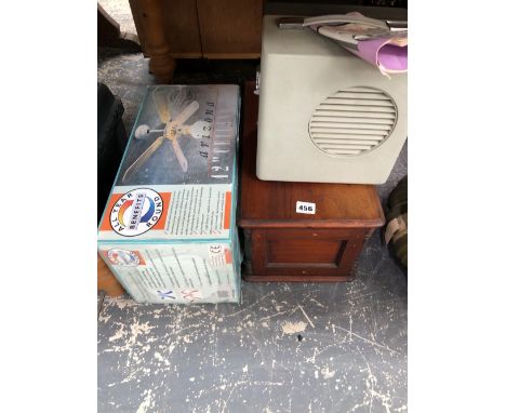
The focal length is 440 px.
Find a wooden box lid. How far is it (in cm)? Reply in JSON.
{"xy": [289, 194], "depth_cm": 87.7}
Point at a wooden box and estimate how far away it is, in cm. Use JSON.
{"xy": [294, 229], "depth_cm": 85.8}
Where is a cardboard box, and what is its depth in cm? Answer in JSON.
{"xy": [176, 199], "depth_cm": 82.2}
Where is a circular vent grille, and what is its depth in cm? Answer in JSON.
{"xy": [353, 121], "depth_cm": 76.1}
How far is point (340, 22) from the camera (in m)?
0.695
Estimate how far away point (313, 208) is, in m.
0.856
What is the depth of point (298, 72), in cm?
68.2
